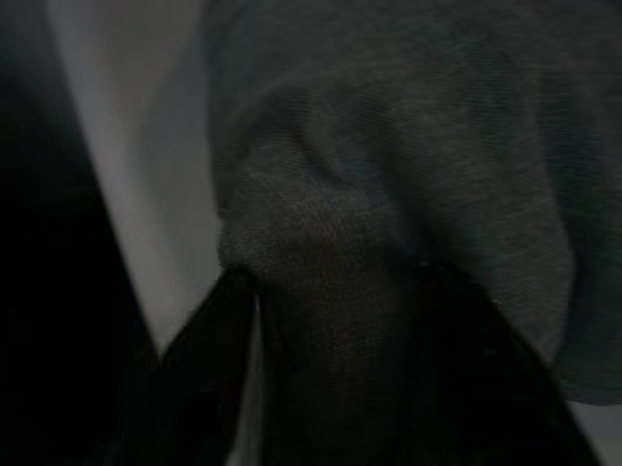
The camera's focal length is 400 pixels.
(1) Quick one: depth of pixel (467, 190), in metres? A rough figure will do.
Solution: 0.09 m
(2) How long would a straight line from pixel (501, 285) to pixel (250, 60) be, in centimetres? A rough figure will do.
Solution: 10 cm
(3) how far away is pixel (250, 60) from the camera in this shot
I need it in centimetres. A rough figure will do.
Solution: 12 cm
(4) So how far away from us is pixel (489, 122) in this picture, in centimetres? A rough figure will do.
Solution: 9 cm
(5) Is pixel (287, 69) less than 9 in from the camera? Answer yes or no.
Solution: yes
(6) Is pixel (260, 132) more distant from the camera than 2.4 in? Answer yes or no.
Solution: yes
